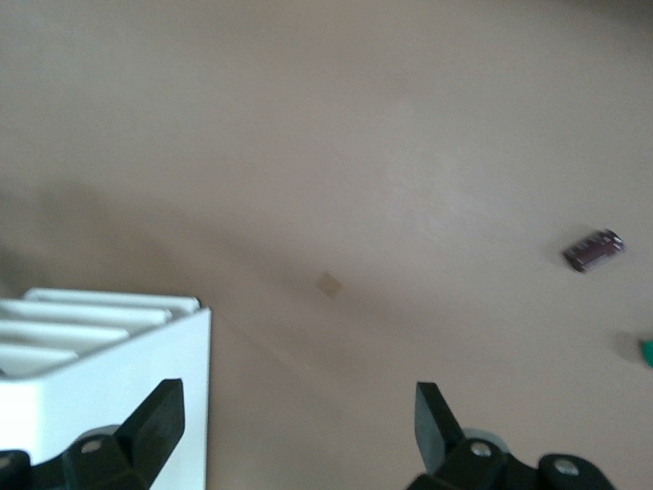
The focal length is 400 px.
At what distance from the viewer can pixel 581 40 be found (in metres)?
0.460

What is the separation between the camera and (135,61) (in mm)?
547

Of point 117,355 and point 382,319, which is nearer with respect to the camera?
point 117,355

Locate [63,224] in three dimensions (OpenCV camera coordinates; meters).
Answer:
(-0.392, -0.033, 0.578)

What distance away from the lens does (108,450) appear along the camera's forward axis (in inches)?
4.26

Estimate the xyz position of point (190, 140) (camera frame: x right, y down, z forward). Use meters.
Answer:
(-0.191, -0.146, 0.541)

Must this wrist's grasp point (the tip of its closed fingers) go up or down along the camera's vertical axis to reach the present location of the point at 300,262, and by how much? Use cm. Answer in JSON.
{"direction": "up", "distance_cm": 3.8}

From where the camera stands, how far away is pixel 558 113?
46.8cm

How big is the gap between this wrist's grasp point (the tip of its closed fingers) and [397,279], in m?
0.359

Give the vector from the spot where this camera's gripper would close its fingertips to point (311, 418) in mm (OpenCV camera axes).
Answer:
(-13, 174, 373)

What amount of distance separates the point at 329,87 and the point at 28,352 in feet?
1.406

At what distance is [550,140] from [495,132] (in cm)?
6.5

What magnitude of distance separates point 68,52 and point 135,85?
0.377 feet

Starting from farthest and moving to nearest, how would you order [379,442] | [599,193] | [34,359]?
[379,442], [599,193], [34,359]

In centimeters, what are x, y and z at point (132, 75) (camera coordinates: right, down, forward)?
(-27.6, -24.1, 54.9)

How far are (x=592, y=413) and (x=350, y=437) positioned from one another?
0.996ft

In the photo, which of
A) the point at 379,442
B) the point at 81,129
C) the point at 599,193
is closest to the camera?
the point at 599,193

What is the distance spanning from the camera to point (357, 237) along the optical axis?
0.513 meters

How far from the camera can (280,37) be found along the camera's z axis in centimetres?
51.4

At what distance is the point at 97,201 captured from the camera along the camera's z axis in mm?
567

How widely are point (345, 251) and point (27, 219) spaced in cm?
48.2

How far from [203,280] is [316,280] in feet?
0.527

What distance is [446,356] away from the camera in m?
0.504

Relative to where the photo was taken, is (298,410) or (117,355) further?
(298,410)

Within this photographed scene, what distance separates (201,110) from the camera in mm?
536

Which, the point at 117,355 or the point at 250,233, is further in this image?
the point at 250,233

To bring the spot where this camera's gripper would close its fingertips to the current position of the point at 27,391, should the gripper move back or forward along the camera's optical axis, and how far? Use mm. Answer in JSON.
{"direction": "forward", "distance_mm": 108}
